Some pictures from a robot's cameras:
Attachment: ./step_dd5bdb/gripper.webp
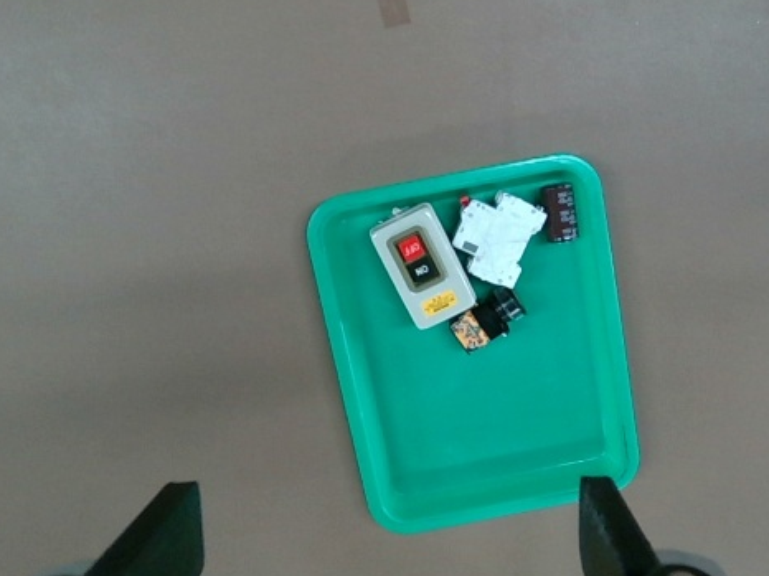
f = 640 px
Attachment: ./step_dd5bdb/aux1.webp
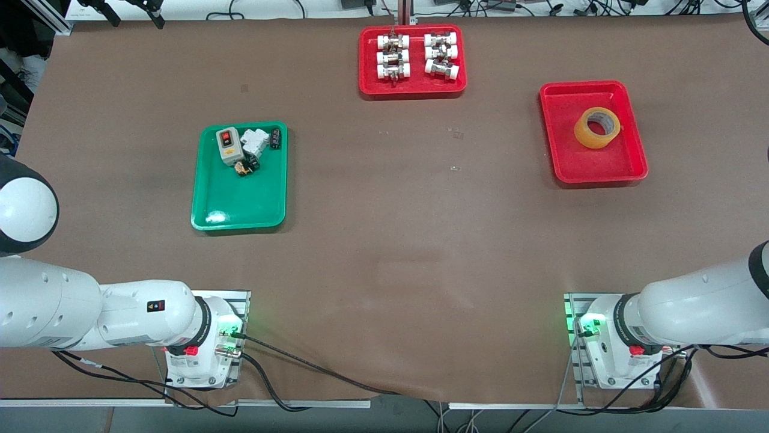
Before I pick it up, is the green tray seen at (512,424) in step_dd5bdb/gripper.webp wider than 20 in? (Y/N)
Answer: N
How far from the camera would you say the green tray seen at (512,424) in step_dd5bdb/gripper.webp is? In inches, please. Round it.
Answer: 25 in
